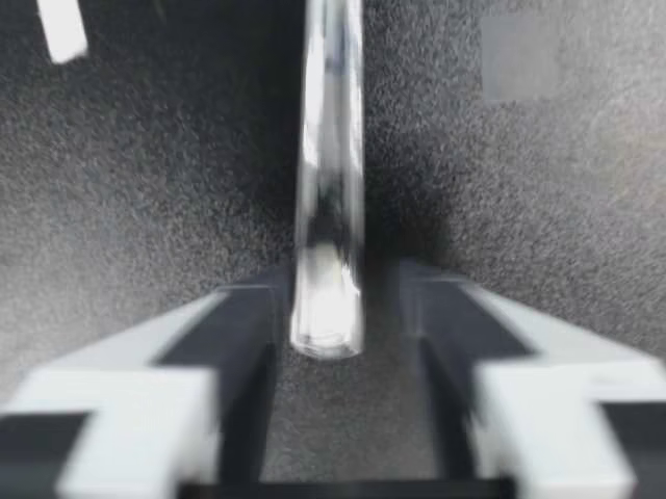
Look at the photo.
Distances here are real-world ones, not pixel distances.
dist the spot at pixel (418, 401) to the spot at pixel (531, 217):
6.1 cm.
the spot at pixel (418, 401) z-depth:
18.9 cm.
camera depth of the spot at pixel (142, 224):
16.9 cm.
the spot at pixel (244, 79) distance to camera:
15.7 cm.
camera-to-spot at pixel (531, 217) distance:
17.0 cm.
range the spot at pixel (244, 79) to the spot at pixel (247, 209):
3.2 cm.
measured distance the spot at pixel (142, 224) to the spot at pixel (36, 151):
3.0 cm.
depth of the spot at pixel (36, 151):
16.2 cm.
